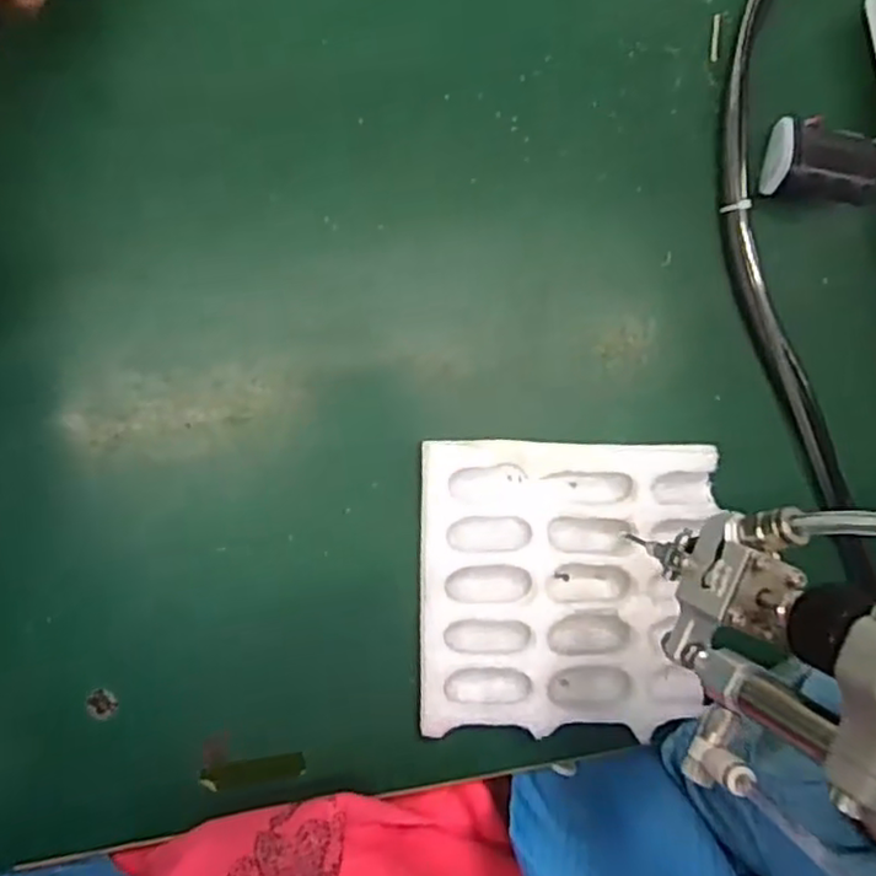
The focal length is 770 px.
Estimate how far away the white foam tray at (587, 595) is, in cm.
34.8
